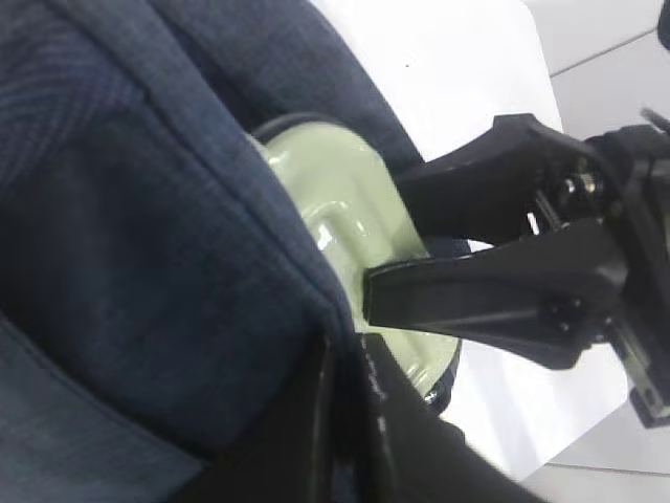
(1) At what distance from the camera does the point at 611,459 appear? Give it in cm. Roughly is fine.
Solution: 104 centimeters
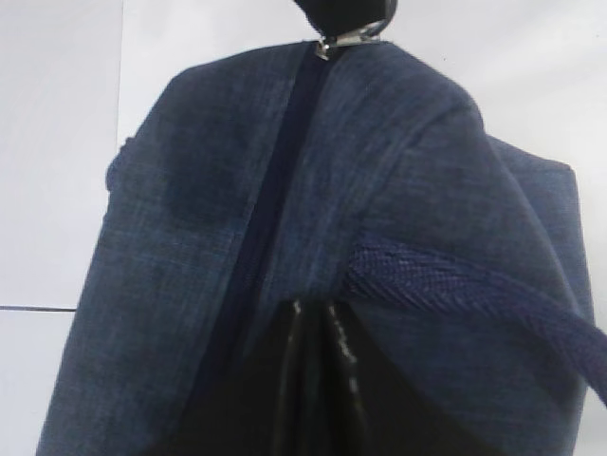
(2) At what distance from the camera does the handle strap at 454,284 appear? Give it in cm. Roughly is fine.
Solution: 13 centimeters
